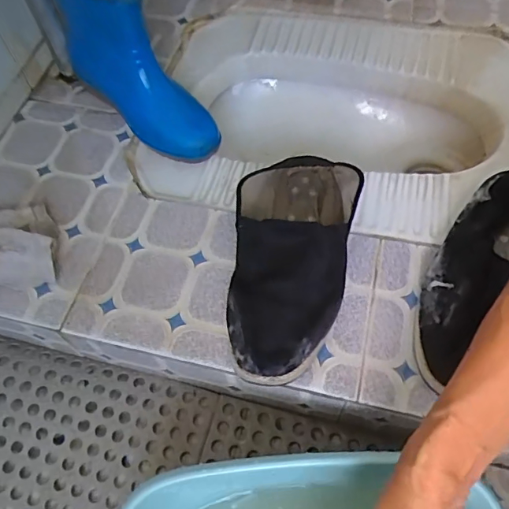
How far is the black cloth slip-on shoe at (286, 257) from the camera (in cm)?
47.8
